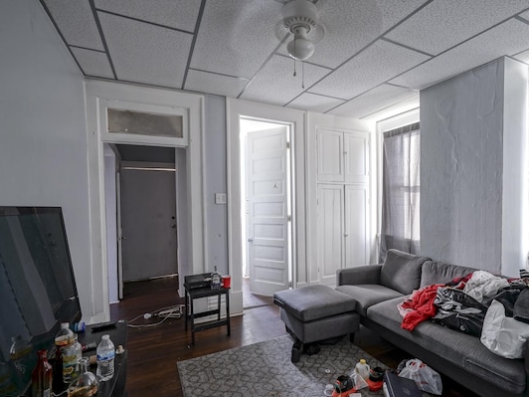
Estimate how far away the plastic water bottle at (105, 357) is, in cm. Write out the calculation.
Edge pixels: (106, 334), (105, 381)
Actual size ≈ 21.9 cm
Apparent size = √((106 - 105)² + (381 - 334)²) = 47 px
Focal length ≈ 280 px
Distance = focal length · actual size / apparent size = 280 · 21.9 / 47 = 130.5 cm
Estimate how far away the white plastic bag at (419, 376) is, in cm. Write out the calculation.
Edge pixels: (399, 364), (442, 392)
Actual size ≈ 37.0 cm
Apparent size = √((442 - 399)² + (392 - 364)²) = 51 px
Distance = focal length · actual size / apparent size = 280 · 37.0 / 51 = 203.1 cm
